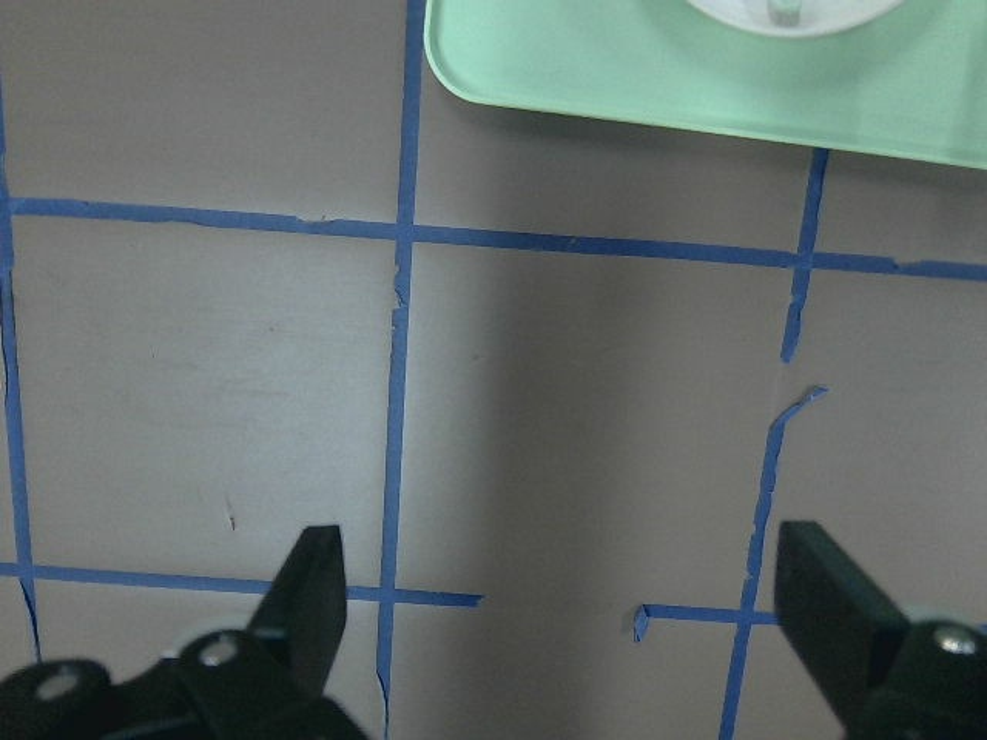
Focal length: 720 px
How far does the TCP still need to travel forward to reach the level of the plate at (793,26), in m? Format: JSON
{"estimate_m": 0.280}
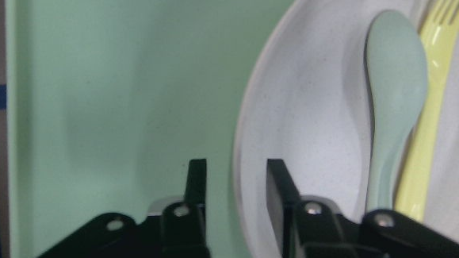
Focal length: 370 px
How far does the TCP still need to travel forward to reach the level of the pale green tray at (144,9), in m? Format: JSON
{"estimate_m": 0.014}
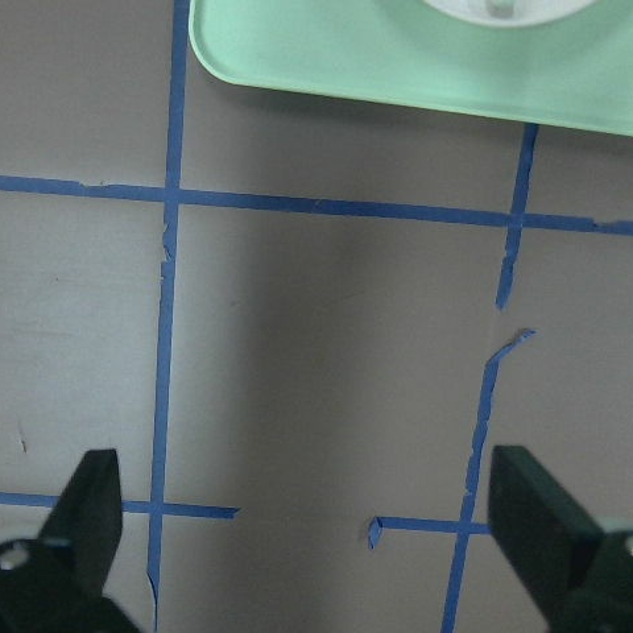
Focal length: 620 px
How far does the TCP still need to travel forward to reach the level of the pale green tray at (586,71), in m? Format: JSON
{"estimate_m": 0.280}
